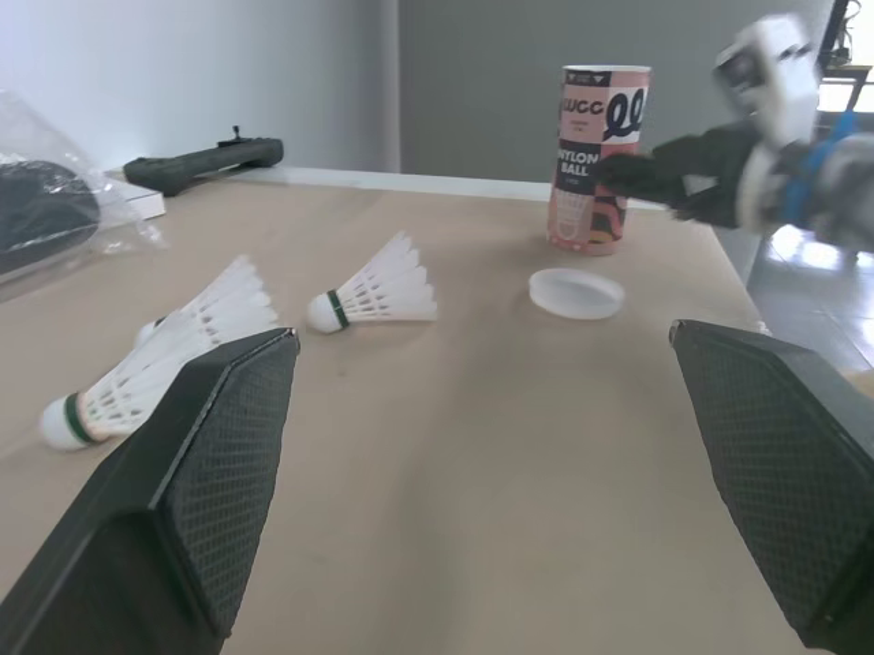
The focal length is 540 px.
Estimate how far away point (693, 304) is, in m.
0.379
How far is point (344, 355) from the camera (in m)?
0.314
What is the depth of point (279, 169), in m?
0.777
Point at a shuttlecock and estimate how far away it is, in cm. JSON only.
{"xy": [119, 403], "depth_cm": 23.8}
